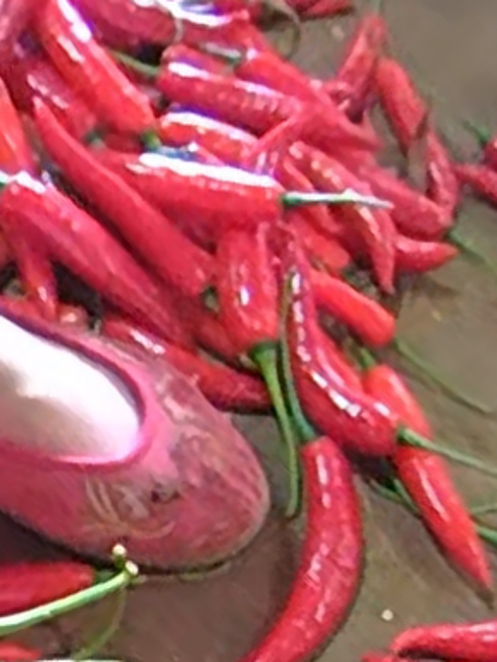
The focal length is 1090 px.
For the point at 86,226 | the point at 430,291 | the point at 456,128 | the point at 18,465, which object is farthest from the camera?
the point at 456,128

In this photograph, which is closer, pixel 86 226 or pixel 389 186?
pixel 86 226

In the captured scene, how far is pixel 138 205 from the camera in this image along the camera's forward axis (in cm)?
49.1

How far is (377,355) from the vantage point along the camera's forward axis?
0.501 m

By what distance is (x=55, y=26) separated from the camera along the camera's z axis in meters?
0.525

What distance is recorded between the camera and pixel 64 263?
1.590 ft

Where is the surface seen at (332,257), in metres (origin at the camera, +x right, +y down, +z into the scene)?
(0.040, -0.035, 0.537)

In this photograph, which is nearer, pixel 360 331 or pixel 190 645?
pixel 190 645

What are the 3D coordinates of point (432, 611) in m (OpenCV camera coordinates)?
(0.073, 0.112, 0.434)

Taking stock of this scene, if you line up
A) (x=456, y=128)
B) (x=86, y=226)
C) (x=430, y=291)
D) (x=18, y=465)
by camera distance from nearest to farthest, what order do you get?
(x=18, y=465) < (x=86, y=226) < (x=430, y=291) < (x=456, y=128)

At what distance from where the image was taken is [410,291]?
53.9cm

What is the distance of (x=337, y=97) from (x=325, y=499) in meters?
0.240

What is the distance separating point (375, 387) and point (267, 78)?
7.42 inches

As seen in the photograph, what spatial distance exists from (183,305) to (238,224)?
4.4 centimetres

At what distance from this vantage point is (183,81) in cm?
56.0

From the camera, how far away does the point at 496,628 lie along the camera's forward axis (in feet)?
1.362

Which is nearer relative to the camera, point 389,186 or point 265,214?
point 265,214

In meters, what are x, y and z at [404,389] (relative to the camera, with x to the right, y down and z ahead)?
(0.068, 0.026, 0.483)

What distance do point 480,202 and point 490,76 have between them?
0.119 m

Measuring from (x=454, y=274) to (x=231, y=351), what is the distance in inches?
4.97

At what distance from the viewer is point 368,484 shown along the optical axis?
45.9cm

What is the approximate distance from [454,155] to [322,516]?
0.802 ft

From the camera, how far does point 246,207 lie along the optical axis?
0.491 m
